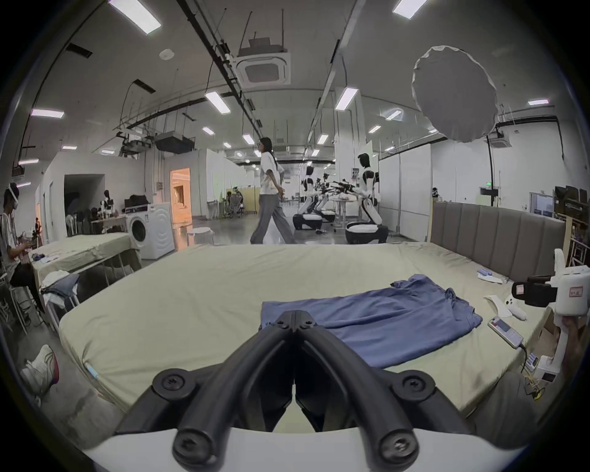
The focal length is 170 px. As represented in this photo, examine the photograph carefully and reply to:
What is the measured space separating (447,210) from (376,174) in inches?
72.13

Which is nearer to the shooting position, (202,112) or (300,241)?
(300,241)

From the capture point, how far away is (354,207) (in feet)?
17.541

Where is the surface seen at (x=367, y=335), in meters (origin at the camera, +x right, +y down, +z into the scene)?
(0.176, 0.239, 0.358)

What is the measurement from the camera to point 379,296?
52.3 centimetres

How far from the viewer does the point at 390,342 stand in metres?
0.318

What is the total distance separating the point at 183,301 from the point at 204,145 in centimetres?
900.6

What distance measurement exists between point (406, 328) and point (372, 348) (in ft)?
0.406

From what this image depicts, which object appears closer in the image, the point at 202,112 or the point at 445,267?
the point at 445,267

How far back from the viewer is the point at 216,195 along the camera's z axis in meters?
7.387

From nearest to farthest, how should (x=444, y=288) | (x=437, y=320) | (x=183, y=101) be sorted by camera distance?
(x=437, y=320) → (x=444, y=288) → (x=183, y=101)

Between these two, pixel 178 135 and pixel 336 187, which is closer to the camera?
pixel 336 187

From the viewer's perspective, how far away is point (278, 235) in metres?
4.049

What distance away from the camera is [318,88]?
17.096 ft

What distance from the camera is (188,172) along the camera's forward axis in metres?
6.543

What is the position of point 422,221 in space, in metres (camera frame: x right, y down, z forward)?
(2.269, -0.279, 2.578)

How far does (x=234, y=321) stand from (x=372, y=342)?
35.9cm

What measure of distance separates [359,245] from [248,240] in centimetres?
295.0

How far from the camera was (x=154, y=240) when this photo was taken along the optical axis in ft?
6.769

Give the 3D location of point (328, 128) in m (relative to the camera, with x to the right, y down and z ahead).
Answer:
(1.473, -4.756, 6.673)

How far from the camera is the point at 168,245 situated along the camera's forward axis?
2.440m

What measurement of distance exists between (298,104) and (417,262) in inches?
310.12

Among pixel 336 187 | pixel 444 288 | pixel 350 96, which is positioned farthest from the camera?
pixel 350 96
